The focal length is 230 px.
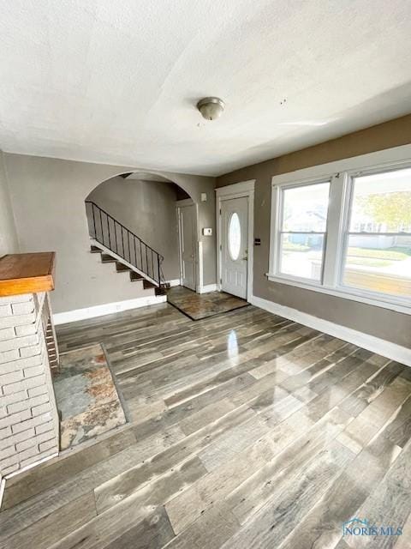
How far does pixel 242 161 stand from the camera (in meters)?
3.79

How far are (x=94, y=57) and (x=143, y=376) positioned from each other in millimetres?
2600

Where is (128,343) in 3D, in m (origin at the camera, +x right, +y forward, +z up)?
(-1.05, 3.06, -0.94)

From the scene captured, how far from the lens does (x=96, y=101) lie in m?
1.83

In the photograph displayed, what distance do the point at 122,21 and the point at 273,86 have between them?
3.57ft

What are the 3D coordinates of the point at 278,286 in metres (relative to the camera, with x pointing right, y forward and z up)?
(1.25, 3.86, -0.20)

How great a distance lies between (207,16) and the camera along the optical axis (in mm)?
1111

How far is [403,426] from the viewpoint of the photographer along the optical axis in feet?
5.75

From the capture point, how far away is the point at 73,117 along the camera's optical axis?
2096 millimetres

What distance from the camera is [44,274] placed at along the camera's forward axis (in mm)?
1328

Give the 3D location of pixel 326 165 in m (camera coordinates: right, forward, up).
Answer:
(1.56, 2.90, 1.40)

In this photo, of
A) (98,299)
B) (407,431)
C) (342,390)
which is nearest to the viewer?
(407,431)

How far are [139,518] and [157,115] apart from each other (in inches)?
115

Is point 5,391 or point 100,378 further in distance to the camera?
point 100,378

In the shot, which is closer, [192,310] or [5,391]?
[5,391]

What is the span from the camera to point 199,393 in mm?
2135

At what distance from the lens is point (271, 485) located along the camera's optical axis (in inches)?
54.1

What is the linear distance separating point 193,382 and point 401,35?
2.89 m

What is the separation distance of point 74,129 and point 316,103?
7.73ft

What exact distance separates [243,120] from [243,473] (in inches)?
115

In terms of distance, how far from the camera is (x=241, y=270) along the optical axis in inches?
183

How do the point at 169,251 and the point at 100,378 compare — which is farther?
the point at 169,251

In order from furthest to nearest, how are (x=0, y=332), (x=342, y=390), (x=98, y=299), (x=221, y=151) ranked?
(x=98, y=299)
(x=221, y=151)
(x=342, y=390)
(x=0, y=332)
